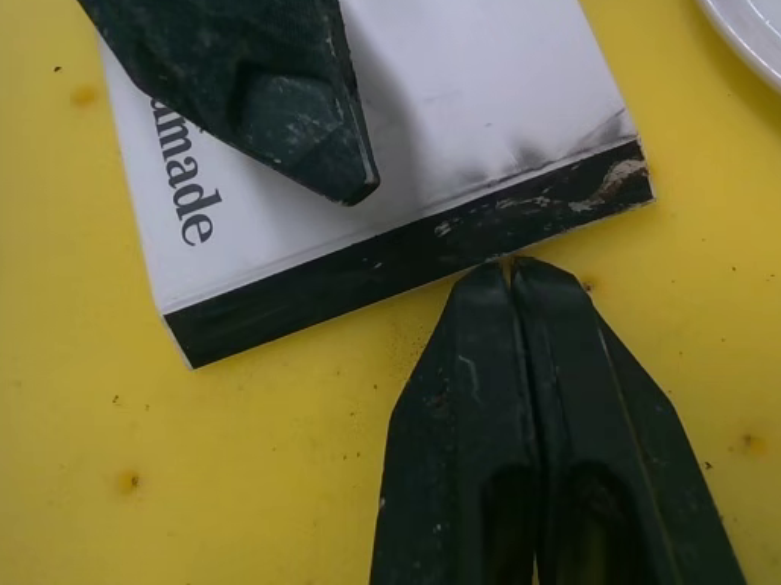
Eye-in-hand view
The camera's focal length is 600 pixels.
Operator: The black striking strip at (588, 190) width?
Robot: That'd be about 1.0 cm.
